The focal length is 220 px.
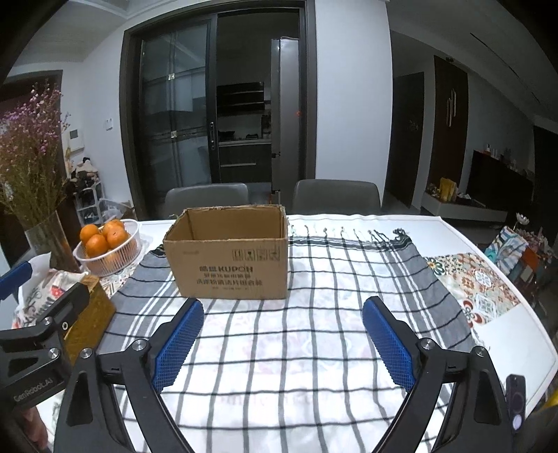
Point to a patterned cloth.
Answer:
(478,289)

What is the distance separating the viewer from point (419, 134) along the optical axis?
2.279 m

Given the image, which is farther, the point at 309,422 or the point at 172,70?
the point at 172,70

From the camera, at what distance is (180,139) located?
1431 millimetres

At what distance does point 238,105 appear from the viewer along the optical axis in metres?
2.968

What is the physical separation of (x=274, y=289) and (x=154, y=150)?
170.2 cm

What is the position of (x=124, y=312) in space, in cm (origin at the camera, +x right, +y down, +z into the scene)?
(-35.8, 16.4, 37.1)

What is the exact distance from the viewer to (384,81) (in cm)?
112.9

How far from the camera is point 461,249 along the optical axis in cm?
57.5

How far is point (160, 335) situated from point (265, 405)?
261 millimetres

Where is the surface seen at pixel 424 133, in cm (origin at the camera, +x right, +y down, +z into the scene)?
(191.0, -143.2, 216.3)

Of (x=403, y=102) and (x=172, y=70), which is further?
(x=403, y=102)

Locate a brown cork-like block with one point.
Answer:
(91, 321)

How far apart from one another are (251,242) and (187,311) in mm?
259

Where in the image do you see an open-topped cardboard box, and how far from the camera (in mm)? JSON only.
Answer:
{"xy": [230, 265], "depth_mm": 378}

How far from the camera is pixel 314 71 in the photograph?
112.2cm

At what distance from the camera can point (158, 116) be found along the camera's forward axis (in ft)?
4.274

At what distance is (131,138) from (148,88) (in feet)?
1.477

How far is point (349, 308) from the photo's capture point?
0.405 m

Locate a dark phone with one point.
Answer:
(516, 401)

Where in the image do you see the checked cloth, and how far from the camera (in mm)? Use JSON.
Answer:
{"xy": [314, 348], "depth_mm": 330}

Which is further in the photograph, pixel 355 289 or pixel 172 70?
pixel 172 70
